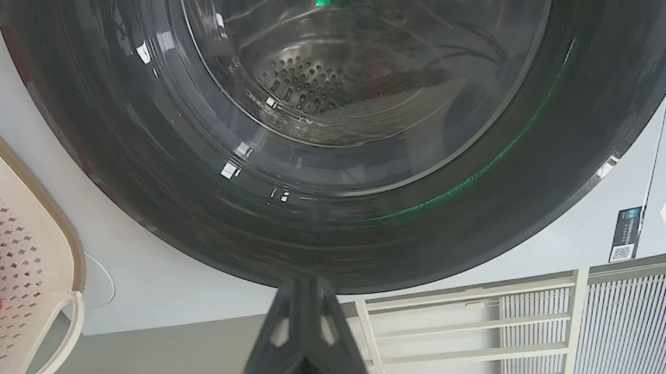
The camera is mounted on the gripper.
<question>Is the spot at 335,208 nearer than 60 cm to the camera or not?</question>
<answer>Yes.</answer>
<question>Are the camera and the spot at 38,303 separated by more than 20 cm?</question>
<answer>Yes.</answer>
<question>Camera-to-spot at 417,115 range (cm)?</question>
<answer>About 38 cm.</answer>
<question>Tell me the distance from the viewpoint to the spot at 567,246. Use cm.</question>
<answer>About 42 cm.</answer>
<question>please estimate depth for the spot at 289,248
Use cm.</question>
<answer>About 39 cm.</answer>
<question>Are the camera and the spot at 354,267 less than 20 cm apart?</question>
<answer>No.</answer>
